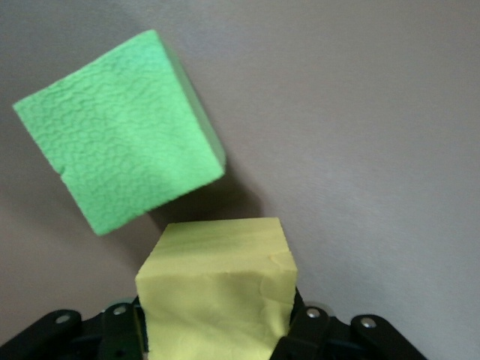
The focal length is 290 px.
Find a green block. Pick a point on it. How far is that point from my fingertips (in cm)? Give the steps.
Where the fingertips would meet: at (224, 293), depth ≈ 16.4 cm
Green block: at (120, 161), depth ≈ 11.2 cm
Ahead = object depth - fingertip depth = 11.2 - 16.4 = -5.2 cm
Right of the fingertips ≈ -3.7 cm
Down from the fingertips ≈ -7.1 cm
Distance = sqrt(ahead^2 + right^2 + down^2) = sqrt((-5.2)^2 + (-3.7)^2 + (-7.1)^2) = 9.5 cm
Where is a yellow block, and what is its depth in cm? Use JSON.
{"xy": [213, 293], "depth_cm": 11.3}
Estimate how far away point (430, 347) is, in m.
0.212
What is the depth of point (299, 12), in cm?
15.7
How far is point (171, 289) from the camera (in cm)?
11.2
